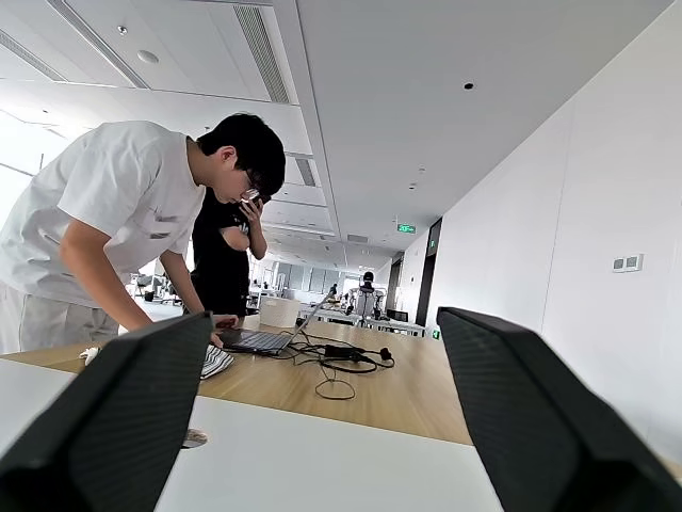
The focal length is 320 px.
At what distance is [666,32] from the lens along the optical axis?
4.009 ft

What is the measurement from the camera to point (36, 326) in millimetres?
760

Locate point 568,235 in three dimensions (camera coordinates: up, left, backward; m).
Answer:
(0.223, -1.155, -1.630)

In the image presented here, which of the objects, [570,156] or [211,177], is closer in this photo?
[211,177]

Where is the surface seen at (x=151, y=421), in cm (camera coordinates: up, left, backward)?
(-2.9, 3.9, -6.7)

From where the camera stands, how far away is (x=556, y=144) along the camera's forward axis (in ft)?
6.090

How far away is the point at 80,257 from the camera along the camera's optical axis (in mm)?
650

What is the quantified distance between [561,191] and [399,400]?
5.541 feet

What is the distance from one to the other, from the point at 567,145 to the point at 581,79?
1.062 feet

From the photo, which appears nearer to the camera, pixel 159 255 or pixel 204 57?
pixel 159 255

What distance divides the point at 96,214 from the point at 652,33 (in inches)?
82.73

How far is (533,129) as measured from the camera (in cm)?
214.7

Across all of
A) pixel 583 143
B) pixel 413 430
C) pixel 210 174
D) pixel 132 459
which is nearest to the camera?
pixel 132 459

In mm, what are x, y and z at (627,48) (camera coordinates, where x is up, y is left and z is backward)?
(1046, -1305, -1429)

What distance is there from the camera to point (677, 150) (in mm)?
1129

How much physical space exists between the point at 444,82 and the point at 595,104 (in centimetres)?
74.4

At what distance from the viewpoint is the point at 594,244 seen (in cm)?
146.0

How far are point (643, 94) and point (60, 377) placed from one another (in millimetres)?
2074

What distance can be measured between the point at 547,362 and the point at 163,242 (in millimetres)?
957

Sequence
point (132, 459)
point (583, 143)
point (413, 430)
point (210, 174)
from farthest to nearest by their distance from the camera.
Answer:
1. point (583, 143)
2. point (210, 174)
3. point (413, 430)
4. point (132, 459)

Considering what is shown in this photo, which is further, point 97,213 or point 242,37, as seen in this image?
point 242,37

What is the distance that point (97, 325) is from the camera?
0.856 m

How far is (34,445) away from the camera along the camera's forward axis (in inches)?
1.81
